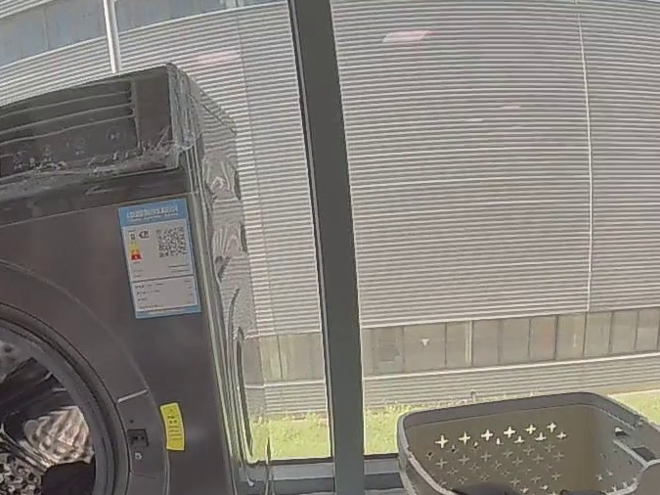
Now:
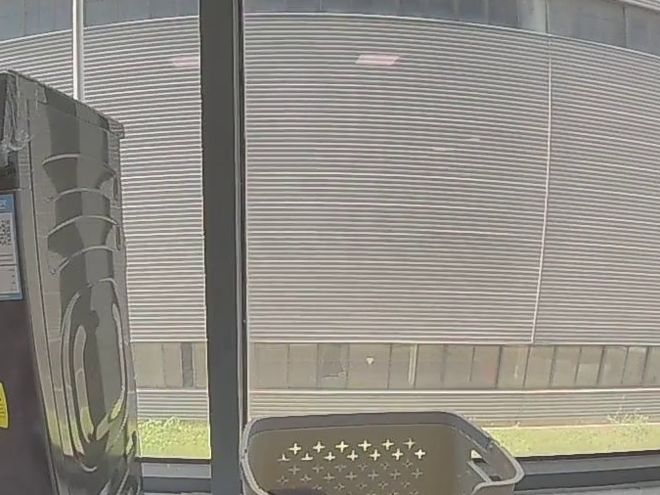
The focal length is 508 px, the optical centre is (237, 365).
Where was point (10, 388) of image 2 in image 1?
[186, 407]
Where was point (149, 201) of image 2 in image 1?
[250, 198]
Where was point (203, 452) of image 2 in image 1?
[319, 451]
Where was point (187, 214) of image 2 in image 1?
[291, 209]
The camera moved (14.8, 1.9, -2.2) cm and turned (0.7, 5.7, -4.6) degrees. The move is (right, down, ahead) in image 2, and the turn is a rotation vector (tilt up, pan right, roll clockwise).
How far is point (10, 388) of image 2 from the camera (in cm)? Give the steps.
In image 1: (186, 407)
Lens distortion: too large to triangulate
Depth ≈ 54.6 cm
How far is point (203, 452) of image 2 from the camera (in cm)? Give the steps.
In image 1: (319, 451)
Lens distortion: small
Corrected for the turn = (319, 451) rotated by (-0.7, -5.7, 4.6) degrees = (261, 461)
Parallax in x = 261 - 203 = 58 px
Pixels from centre = 261 - 237 = 24 px
Depth = (focal length * move right - pixels from centre * move ahead) / parallax = (508 * 14.8 - 24 * (-2.2)) / 58 = (7518.4 - (-52.8)) / 58 = 7571.2 / 58 = 130.5 cm
